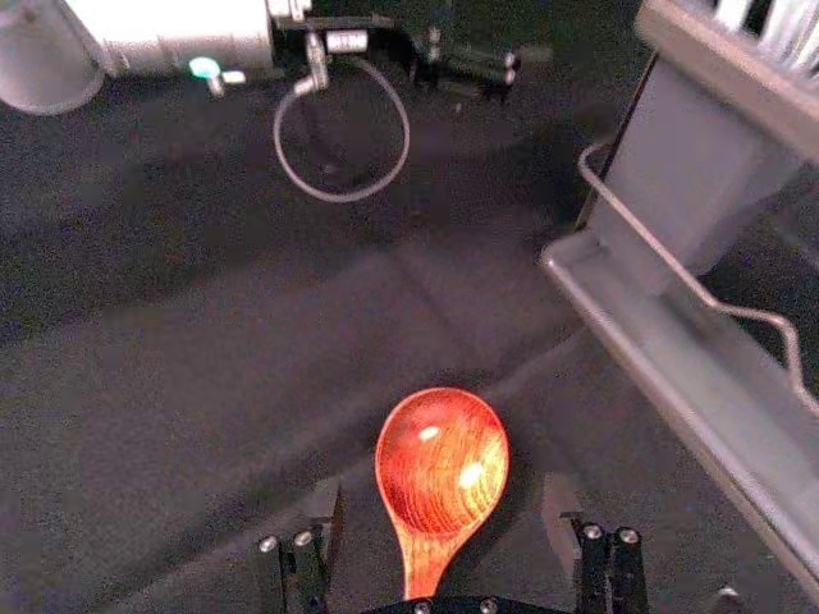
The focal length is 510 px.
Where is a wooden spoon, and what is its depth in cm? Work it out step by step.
Pixel: (442, 453)
Opposite edges: (386, 502), (507, 474)
Size in the image = sqrt((507 - 386)^2 + (502 - 474)^2) = 124 px
True size ≈ 5.7 cm
Depth = focal length * true size / size in the image = 510 * 5.7 / 124 = 23.4 cm
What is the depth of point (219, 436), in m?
0.259
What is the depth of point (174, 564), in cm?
22.8
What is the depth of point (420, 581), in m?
0.217
